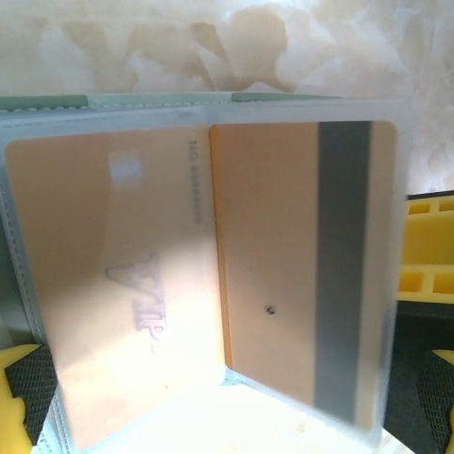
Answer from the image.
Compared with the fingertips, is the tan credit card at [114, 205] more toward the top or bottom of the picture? The tan credit card at [114, 205] is nearer the top of the picture than the fingertips.
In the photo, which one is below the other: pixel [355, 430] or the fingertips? In the photo, pixel [355, 430] is below the fingertips.
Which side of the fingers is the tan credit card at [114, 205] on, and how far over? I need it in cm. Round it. 3 cm to the left, approximately.
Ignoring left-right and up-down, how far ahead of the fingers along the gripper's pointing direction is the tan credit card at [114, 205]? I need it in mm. About 17 mm.
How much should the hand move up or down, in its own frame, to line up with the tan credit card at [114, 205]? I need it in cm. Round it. Move 4 cm up.
